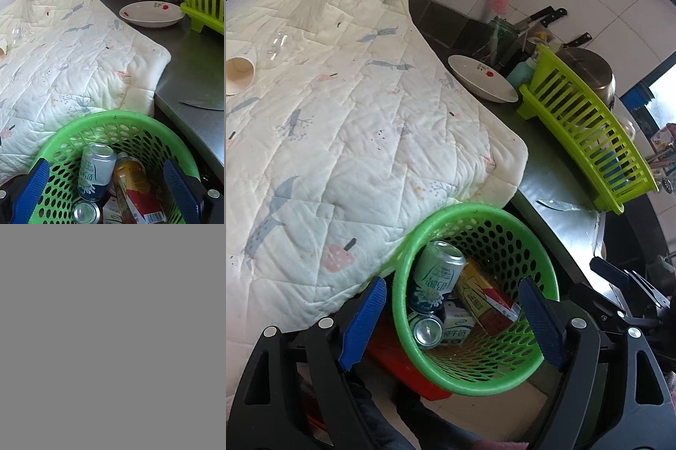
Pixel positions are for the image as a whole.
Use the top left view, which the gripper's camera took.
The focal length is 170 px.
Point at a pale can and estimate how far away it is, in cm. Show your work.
Position in the image: (97, 167)
Opposite edges: (80, 167), (111, 177)
Span in pixels = sqrt((111 - 80)**2 + (177 - 167)**2) = 33 px
Actual span ~ 6.2 cm
Depth = focal length * actual span / span in pixels = 170 * 6.2 / 33 = 31.9 cm
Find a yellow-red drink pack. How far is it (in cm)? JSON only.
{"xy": [135, 195], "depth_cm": 25.9}
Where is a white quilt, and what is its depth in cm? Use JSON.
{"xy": [64, 71], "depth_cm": 32.6}
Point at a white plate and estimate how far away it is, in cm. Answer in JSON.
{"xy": [151, 13], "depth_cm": 43.0}
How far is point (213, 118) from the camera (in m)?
0.211
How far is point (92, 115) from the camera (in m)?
0.298
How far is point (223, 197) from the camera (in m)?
0.063
